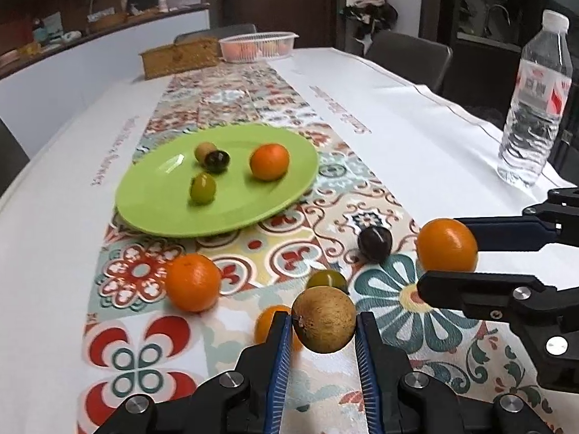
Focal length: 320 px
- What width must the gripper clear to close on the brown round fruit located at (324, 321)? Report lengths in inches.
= 0.9
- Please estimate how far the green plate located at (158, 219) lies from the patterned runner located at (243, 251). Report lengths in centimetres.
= 8.9
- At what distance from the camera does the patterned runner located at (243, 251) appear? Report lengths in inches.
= 9.8
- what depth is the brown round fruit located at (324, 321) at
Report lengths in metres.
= 0.112
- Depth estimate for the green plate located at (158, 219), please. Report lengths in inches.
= 10.1
